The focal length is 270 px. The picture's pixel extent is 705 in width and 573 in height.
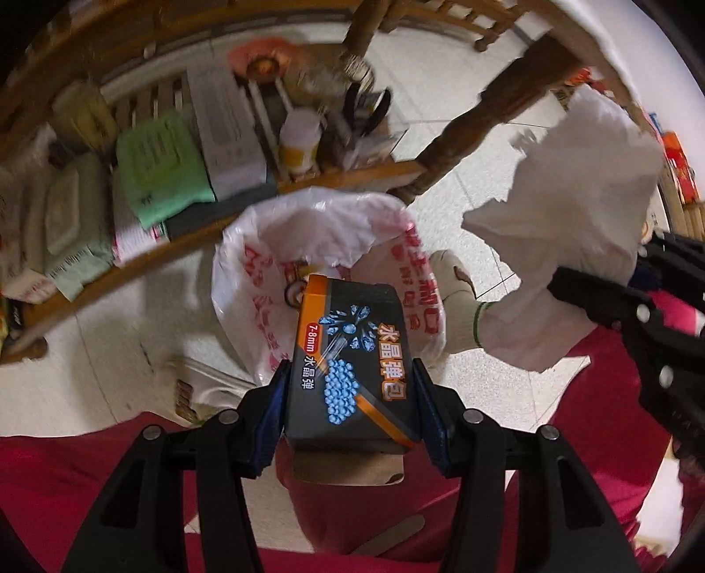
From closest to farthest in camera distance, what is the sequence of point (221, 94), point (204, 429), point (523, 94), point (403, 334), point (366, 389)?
point (204, 429) → point (366, 389) → point (403, 334) → point (523, 94) → point (221, 94)

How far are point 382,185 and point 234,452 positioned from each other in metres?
0.405

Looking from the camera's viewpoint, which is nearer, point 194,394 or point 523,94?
point 523,94

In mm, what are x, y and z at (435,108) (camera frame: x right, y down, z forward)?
(255, -563, 639)

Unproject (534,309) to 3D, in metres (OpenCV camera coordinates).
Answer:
(0.080, 0.006, 0.098)

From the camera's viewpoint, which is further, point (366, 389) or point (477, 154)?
point (477, 154)

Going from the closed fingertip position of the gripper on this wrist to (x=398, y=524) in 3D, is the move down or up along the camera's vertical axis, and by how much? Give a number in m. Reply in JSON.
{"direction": "down", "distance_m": 0.188}

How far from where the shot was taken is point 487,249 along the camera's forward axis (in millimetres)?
626

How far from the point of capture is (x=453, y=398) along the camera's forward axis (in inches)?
3.30

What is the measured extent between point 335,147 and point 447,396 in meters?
0.339

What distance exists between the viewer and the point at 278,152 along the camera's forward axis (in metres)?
0.300

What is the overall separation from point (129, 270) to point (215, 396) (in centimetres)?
22.3

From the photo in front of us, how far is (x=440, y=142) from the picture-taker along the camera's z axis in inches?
13.08

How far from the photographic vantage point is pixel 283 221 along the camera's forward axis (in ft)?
0.919

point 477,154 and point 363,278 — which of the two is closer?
point 363,278

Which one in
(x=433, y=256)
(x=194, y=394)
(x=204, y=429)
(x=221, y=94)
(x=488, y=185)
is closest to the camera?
(x=204, y=429)

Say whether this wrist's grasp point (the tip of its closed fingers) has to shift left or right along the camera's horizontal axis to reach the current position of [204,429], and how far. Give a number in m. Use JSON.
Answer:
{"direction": "left", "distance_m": 0.043}

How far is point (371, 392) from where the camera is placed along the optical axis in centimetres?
9.6

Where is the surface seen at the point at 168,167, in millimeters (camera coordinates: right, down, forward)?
(-205, -146, 229)

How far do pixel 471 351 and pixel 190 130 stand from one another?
67.2cm

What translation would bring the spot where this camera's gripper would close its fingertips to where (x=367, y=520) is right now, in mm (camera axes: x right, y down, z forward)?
(17, 195, 76)

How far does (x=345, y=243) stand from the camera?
37.9cm

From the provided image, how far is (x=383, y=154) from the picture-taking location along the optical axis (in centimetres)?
33.7

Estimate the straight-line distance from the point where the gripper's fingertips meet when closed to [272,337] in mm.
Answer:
246

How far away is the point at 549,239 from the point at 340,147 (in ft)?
0.980

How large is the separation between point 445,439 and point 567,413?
0.255m

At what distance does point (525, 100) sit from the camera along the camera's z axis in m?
0.196
